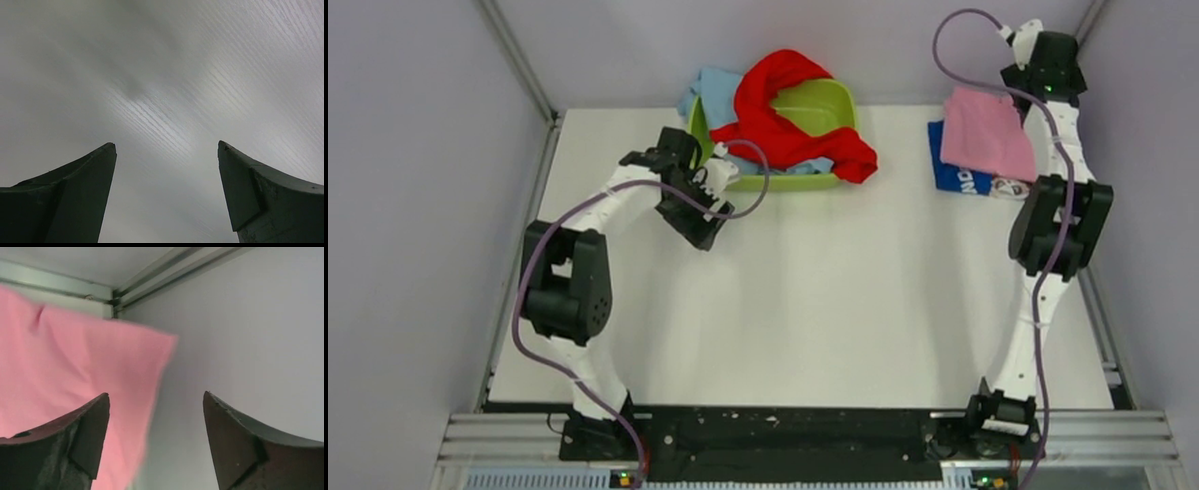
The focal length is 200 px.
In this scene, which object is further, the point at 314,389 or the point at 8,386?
the point at 8,386

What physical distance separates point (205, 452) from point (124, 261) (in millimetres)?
263

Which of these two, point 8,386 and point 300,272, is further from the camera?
point 8,386

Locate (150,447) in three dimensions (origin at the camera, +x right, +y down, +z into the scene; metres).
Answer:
(-0.018, 0.127, 0.325)

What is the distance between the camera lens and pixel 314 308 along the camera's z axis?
0.155 meters

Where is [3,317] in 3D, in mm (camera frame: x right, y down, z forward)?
(-160, -52, 197)

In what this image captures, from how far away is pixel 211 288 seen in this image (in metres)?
0.226

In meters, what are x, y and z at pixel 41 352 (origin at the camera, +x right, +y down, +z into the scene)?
(-0.131, -0.019, 0.215)

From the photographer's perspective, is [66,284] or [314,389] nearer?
[314,389]

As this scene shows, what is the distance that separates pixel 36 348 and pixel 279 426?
0.837ft

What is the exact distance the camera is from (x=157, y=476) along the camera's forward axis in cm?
31.5

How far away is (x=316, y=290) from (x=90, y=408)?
0.612 feet

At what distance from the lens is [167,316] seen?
28.2cm

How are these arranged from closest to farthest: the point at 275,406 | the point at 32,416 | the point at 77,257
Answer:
the point at 275,406 < the point at 32,416 < the point at 77,257

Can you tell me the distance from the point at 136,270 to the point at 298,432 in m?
0.272

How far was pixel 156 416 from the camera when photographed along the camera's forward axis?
1.021 ft

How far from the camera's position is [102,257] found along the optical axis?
0.241m

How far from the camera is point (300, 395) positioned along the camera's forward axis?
0.165m

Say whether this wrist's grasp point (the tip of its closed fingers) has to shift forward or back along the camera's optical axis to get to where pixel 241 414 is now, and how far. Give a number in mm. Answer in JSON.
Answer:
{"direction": "back", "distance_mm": 46}

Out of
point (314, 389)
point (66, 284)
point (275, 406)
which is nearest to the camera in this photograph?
point (314, 389)

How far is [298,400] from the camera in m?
0.167

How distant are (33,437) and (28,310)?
0.666 feet

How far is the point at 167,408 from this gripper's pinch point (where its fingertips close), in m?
0.147

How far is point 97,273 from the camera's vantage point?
0.914ft

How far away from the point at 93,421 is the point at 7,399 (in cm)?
13.4

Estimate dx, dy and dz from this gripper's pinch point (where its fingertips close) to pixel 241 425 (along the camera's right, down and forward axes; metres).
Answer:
(0.039, 0.004, -0.061)

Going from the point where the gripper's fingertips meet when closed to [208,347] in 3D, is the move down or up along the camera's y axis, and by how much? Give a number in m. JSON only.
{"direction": "up", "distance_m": 0.046}
